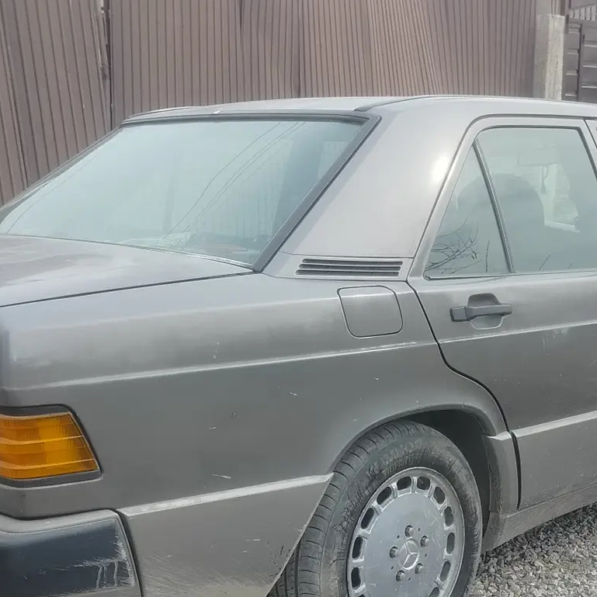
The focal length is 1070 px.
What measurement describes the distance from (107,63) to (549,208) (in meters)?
5.82

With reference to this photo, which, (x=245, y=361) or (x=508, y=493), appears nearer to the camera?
(x=245, y=361)

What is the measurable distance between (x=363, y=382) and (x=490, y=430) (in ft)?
1.81

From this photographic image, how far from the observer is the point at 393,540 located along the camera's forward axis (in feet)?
9.22

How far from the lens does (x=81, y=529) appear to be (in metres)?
2.24

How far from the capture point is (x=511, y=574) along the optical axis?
3.54 meters

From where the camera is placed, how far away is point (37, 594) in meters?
2.22

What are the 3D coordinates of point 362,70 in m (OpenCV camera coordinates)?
(0.65, -2.26, 10.97)

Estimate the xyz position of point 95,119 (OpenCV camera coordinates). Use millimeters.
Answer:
(-1542, -1346, 8469)

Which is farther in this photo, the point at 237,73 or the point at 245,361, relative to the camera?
the point at 237,73

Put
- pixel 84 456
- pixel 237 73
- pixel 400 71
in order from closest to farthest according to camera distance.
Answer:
1. pixel 84 456
2. pixel 237 73
3. pixel 400 71

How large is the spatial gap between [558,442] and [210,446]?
1297mm

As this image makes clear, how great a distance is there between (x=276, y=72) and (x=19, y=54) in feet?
8.56

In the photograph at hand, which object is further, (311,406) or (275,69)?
(275,69)

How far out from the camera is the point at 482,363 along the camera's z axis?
9.72 ft

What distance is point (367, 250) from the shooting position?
9.20 feet

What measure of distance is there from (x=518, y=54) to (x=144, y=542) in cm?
1248

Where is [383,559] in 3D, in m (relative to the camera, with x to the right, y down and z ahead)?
(0.23, 0.70, 2.79)

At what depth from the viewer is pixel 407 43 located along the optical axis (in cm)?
1175

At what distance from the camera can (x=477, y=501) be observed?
3.01 metres

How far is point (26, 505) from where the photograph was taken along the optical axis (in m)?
2.22

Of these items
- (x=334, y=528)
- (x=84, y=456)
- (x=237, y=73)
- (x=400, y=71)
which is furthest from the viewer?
(x=400, y=71)

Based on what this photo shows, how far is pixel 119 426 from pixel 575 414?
1.59 meters
